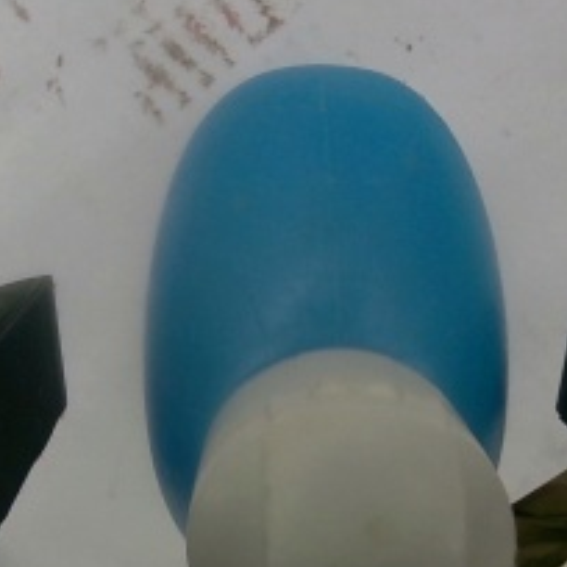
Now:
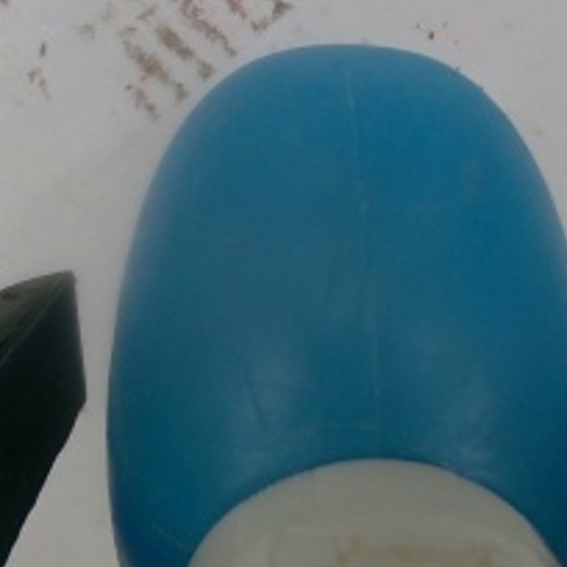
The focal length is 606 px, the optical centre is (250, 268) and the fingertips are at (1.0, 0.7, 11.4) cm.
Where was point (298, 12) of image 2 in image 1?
[290, 27]
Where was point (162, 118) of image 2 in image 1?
[167, 122]
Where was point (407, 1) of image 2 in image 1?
[387, 17]
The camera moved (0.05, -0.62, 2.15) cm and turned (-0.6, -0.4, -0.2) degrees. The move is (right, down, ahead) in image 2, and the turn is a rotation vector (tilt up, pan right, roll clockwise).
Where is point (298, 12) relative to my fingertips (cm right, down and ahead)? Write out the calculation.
Match in image 1: (290, 27)
Lens distortion: small
With the camera's turn undone = (290, 27) rotated by (0.6, 0.4, 0.2) degrees = (295, 20)
Parallax in y = 20 - 12 = 8 px, too small to triangulate
Estimated depth ~ 19.4 cm
Right of the camera = (x - centre x) * depth / focal length = (298 - 250) * 19.4 / 606 = 1.5 cm
Down from the camera = (y - centre y) * depth / focal length = (12 - 268) * 19.4 / 606 = -8.2 cm
Offset = (right, down, depth) - fingertips = (1.5, -8.2, 19.4) - (1.0, 0.7, 11.4) = (0.5, -8.9, 8.0) cm
Would closing now pinch that exact spot? no
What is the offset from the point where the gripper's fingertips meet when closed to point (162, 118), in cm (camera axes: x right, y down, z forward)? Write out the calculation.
Match in image 1: (167, 122)
Lens distortion: small
With the camera's turn undone = (167, 122) rotated by (0.6, 0.4, 0.2) degrees = (172, 115)
Parallax in x = 172 - 162 = 10 px
Pixels from centre = 172 - 250 = -78 px
Depth = (focal length * move right - pixels from centre * move ahead) / parallax = (606 * 0.05 - (-78) * 2.15) / 10 = (30.3 - (-167.7)) / 10 = 198 / 10 = 19.8 cm
Right of the camera = (x - centre x) * depth / focal length = (162 - 250) * 19.8 / 606 = -2.9 cm
Down from the camera = (y - centre y) * depth / focal length = (118 - 268) * 19.8 / 606 = -4.9 cm
Offset = (right, down, depth) - fingertips = (-2.9, -4.9, 19.8) - (1.0, 0.7, 11.4) = (-3.9, -5.6, 8.4) cm
Would closing now pinch that exact spot? no
